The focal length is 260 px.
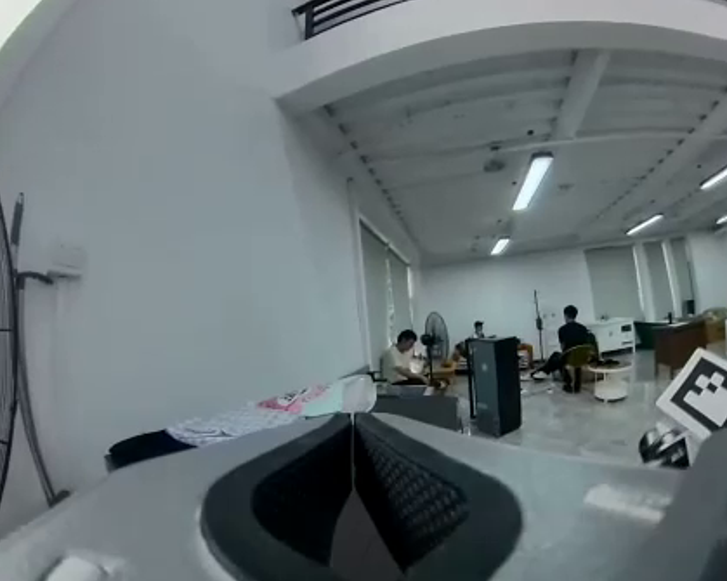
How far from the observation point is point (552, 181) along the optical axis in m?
2.887

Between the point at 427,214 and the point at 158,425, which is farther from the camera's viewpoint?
the point at 427,214

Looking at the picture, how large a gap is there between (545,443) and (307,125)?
137.64 inches

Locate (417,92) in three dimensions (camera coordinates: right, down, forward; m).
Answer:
(0.402, -1.455, 1.634)

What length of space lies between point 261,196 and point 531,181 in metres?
2.499

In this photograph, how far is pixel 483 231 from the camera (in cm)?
446.9

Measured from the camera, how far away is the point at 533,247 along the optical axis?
452.4 centimetres

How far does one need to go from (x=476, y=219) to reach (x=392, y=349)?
8.232ft

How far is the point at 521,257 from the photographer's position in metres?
4.593

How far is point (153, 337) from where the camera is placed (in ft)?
2.049

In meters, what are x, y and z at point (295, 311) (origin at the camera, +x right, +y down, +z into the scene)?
(-0.354, 0.110, 1.340)

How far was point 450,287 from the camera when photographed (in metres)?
4.907

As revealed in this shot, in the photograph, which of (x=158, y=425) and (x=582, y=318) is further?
(x=582, y=318)

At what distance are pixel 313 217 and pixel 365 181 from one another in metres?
1.281

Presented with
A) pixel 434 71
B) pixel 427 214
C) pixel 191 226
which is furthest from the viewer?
pixel 427 214

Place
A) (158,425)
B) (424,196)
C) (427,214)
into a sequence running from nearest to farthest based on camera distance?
(158,425), (424,196), (427,214)

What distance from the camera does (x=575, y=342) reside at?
10.353 ft

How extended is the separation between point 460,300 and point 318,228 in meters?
3.869

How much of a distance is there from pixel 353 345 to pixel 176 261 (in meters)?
1.463

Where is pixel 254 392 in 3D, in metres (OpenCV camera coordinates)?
(-0.440, 0.416, 0.974)

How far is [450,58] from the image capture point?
1.109m

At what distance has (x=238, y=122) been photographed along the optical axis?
1.030m
